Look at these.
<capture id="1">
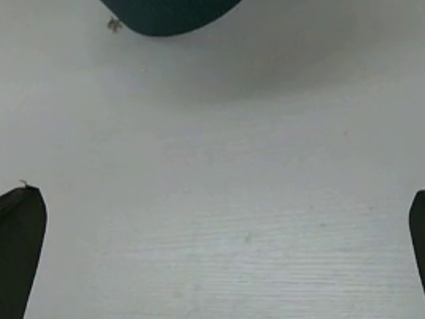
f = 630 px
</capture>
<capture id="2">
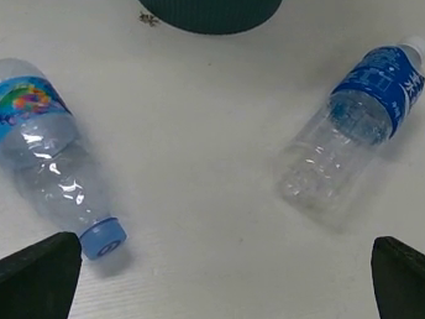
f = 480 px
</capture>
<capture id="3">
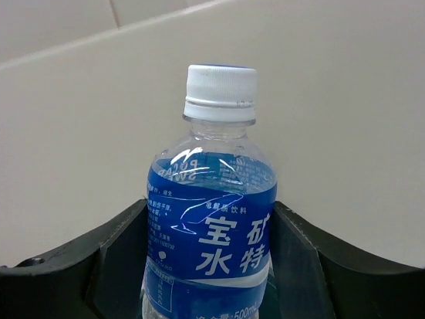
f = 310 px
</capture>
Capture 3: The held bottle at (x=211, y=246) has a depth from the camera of 0.115m.
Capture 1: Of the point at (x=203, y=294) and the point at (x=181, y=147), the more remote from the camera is the point at (x=181, y=147).
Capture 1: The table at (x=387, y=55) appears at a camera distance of 0.445m.
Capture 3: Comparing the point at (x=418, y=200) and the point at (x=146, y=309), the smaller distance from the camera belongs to the point at (x=146, y=309).
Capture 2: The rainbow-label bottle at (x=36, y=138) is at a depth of 0.347m.
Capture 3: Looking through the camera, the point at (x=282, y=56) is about 0.370m away.
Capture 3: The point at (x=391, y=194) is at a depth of 0.440m.
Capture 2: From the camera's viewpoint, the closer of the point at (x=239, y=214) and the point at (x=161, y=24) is the point at (x=239, y=214).
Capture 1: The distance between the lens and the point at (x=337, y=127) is 0.435m.
